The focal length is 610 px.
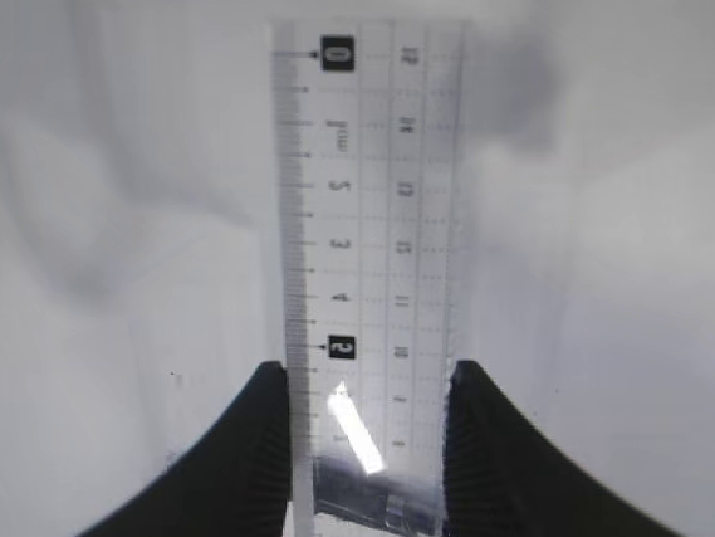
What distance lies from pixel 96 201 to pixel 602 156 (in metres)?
0.142

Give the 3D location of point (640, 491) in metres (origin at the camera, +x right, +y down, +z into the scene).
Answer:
(0.087, 0.069, 0.192)

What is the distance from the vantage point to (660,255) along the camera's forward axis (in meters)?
0.162

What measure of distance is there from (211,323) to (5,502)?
0.121 meters

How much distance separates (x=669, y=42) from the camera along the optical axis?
0.465ft

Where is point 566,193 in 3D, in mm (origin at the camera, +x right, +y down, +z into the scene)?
(54, -20, 160)

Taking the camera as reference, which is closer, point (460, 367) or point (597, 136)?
point (460, 367)

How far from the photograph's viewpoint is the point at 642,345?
17.3cm

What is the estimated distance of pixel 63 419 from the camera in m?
0.219

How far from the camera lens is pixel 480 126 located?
6.15 inches

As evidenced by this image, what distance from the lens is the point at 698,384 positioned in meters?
0.175

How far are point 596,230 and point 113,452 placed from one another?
0.576 ft

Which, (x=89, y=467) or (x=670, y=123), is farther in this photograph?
(x=89, y=467)

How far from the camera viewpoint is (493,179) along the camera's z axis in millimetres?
161

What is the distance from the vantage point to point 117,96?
0.554 feet

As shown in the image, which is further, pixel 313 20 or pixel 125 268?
pixel 125 268

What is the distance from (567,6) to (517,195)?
0.047m

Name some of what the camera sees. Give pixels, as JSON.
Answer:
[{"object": "ruler", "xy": [368, 224]}]
